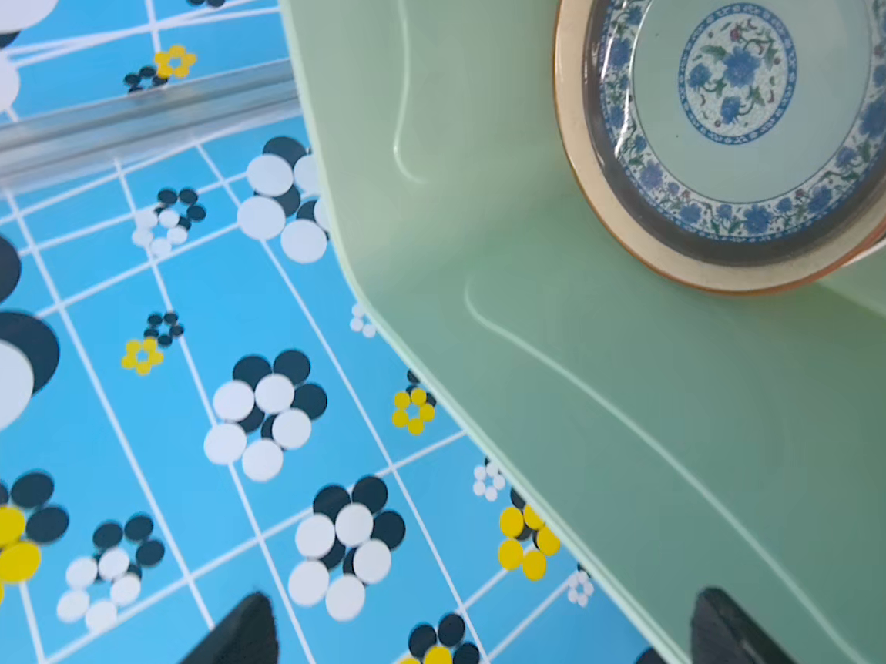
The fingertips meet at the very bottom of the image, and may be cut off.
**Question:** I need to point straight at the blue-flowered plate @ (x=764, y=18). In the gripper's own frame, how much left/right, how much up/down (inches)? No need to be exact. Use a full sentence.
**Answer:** The sideways and vertical offset from the gripper's axis to the blue-flowered plate @ (x=764, y=18) is 5 in right and 4 in up.

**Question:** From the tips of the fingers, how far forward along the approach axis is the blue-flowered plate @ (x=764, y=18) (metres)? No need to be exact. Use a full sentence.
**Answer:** Counting only the direction the gripper points, the blue-flowered plate @ (x=764, y=18) is ahead of the jaw tips by 0.17 m.

